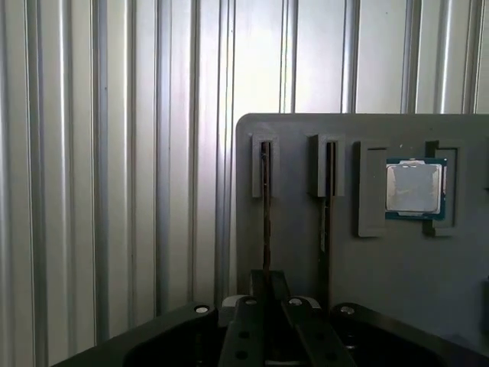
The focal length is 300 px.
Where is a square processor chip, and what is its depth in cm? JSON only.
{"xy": [415, 196], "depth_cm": 18.1}
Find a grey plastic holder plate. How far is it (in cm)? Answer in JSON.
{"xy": [418, 271], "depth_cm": 19.3}
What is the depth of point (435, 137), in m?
0.188
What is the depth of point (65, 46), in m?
0.186
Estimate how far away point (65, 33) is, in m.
0.186
